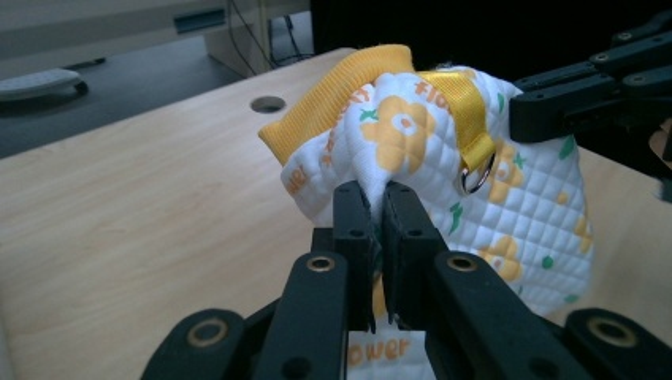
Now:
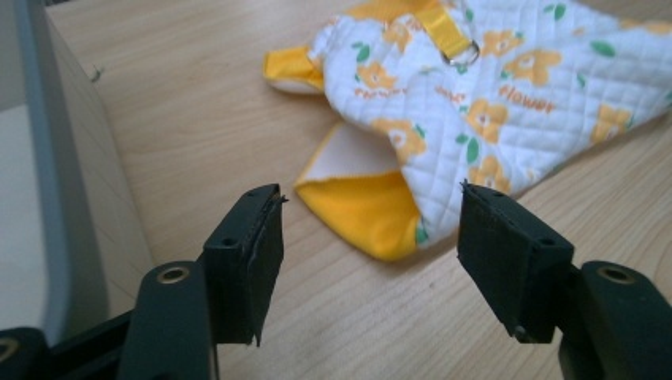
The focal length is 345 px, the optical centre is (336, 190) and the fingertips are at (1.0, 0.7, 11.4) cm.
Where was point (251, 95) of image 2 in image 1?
[143, 261]
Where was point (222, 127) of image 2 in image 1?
[113, 296]
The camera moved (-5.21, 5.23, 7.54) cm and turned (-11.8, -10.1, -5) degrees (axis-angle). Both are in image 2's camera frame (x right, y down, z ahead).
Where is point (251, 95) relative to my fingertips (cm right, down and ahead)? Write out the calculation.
Same point in image 1: (143, 261)
Lens distortion: small
With the camera's turn undone = (143, 261) rotated by (11.8, 10.1, 5) degrees = (217, 173)
Disparity in y = 173 − 95 = 78 px
Pixels from centre = 173 − 190 = -17 px
Depth = (focal length × move down − pixels from centre × move ahead) / disparity = (345 × 5.23 − (-17) × 7.54) / 78 = (1804.35 − (-128.18)) / 78 = 1932.53 / 78 = 24.8 cm
Right of the camera = (x − centre x) × depth / focal length = (251 − 336) × 24.8 / 345 = -6.1 cm
Down from the camera = (y − centre y) × depth / focal length = (95 − 190) × 24.8 / 345 = -6.8 cm
Offset = (right, down, depth) − fingertips = (-6.1, -6.8, 24.8) − (1.0, 0.7, 11.4) = (-7.1, -7.5, 13.4) cm
Between the fingers? no
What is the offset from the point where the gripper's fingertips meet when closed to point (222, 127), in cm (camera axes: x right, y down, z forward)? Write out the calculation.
Same point in image 1: (113, 296)
Lens distortion: small
With the camera's turn undone = (113, 296) rotated by (11.8, 10.1, 5) degrees = (193, 201)
Disparity in y = 201 − 127 = 74 px
Pixels from centre = 201 − 190 = 11 px
Depth = (focal length × move down − pixels from centre × move ahead) / disparity = (345 × 5.23 − 11 × 7.54) / 74 = (1804.35 − 82.94) / 74 = 1721.41 / 74 = 23.3 cm
Right of the camera = (x − centre x) × depth / focal length = (222 − 336) × 23.3 / 345 = -7.7 cm
Down from the camera = (y − centre y) × depth / focal length = (127 − 190) × 23.3 / 345 = -4.3 cm
Offset = (right, down, depth) − fingertips = (-7.7, -4.3, 23.3) − (1.0, 0.7, 11.4) = (-8.7, -5.0, 11.9) cm
Between the fingers? no
